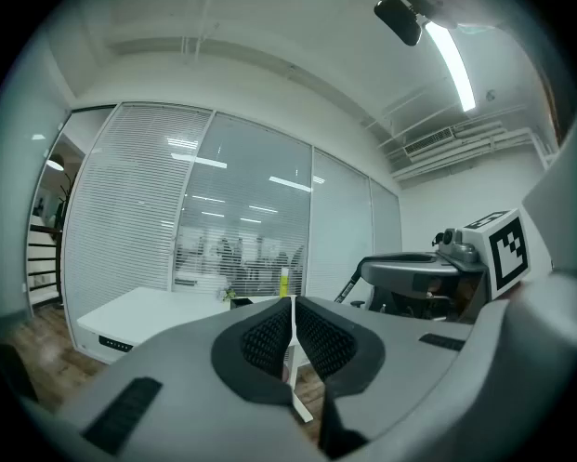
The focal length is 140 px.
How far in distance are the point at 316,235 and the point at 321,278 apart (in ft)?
1.420

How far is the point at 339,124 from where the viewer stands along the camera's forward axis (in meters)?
1.814

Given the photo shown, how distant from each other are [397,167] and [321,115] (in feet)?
6.873

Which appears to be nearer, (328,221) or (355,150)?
(328,221)

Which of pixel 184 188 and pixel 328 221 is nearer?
pixel 184 188

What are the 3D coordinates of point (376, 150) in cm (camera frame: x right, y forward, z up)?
(172.9, 226.2, 158.8)

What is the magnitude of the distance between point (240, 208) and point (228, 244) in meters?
0.289

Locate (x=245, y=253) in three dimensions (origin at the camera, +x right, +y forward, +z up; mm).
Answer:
(-328, 1044, -172)

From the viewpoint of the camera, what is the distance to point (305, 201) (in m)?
1.343

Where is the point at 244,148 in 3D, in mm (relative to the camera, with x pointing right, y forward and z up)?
(-390, 1120, 742)

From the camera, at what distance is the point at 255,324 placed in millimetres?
66

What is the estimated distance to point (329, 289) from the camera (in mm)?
1370

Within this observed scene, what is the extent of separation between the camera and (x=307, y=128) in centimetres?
147.9

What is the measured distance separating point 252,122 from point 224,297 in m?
1.550

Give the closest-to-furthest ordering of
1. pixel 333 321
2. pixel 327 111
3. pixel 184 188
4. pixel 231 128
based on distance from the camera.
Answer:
pixel 333 321
pixel 184 188
pixel 231 128
pixel 327 111

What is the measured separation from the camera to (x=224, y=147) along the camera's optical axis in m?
1.037

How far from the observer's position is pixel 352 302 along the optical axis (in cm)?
145.9

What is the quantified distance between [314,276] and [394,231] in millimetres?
1907

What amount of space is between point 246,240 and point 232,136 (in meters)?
0.946

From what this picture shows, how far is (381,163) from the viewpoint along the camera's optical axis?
2258 millimetres

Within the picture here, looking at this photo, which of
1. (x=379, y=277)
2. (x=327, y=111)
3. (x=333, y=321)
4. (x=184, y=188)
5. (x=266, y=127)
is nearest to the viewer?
(x=333, y=321)

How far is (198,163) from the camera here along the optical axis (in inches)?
36.70

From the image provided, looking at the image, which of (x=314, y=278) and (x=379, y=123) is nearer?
(x=314, y=278)
